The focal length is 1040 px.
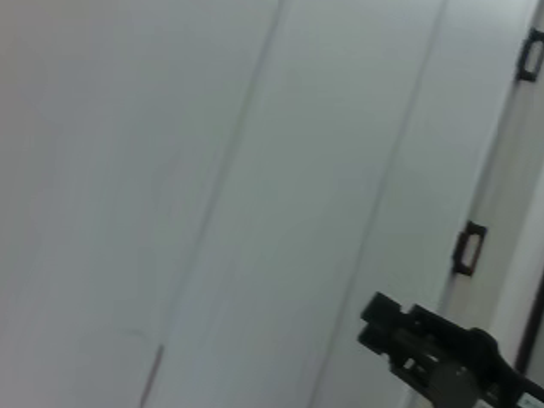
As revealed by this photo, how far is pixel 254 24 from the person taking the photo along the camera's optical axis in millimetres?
480

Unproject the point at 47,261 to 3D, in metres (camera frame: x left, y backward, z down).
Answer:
(0.081, -0.378, 0.021)

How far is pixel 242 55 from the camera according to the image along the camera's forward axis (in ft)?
1.560

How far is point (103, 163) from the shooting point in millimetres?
394

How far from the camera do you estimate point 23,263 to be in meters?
0.365

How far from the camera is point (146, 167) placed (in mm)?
425

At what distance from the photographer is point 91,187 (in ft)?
1.284

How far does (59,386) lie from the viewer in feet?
1.346

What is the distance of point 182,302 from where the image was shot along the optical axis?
0.490 meters

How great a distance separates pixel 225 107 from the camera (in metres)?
0.475
